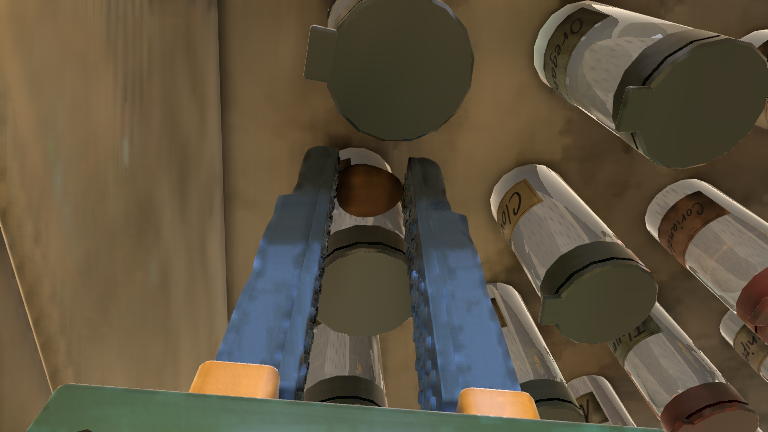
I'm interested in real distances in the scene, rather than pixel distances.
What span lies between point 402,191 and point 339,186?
2.2cm

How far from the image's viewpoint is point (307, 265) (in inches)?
4.08

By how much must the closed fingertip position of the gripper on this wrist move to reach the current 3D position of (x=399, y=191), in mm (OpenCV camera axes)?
(10, 7, -7)

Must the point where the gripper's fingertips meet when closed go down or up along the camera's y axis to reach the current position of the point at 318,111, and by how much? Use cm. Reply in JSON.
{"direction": "up", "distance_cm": 3.5}

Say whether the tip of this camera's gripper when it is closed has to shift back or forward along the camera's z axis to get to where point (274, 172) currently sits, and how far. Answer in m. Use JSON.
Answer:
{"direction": "forward", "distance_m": 0.073}

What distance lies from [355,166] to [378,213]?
0.018m

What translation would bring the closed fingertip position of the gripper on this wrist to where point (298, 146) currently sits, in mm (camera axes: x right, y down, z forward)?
(-38, -19, 67)

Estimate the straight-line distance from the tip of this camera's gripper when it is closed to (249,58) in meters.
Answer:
0.089

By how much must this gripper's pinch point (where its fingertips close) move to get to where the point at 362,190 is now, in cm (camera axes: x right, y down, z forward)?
(-0.3, 0.7, -1.5)

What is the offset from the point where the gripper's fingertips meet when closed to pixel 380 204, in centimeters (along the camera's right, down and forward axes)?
(0.3, 1.1, -1.0)

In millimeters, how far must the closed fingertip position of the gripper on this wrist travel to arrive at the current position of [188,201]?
68

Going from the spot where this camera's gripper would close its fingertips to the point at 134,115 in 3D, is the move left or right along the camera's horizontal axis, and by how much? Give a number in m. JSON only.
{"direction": "left", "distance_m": 0.057}

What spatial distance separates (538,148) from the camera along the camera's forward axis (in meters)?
0.248

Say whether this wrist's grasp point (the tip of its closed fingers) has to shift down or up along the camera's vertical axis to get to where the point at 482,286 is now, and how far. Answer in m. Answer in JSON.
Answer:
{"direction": "down", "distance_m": 0.030}

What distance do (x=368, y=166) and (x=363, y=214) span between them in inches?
0.63

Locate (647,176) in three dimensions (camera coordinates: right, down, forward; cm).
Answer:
(14.6, -2.2, 26.3)

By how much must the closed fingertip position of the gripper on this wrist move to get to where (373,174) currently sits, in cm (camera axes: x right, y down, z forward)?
(0.1, 0.1, -1.3)

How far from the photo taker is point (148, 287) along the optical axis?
13.6 centimetres

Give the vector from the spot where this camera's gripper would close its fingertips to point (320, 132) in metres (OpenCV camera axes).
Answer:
(-0.027, -0.026, 0.064)

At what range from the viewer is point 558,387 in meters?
0.227
